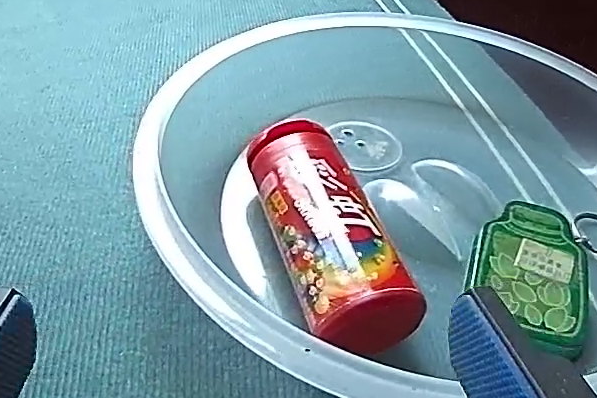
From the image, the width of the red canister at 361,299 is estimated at 33 millimeters.
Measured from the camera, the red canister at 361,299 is 165 millimeters away.
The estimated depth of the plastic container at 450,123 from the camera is 292 millimeters.
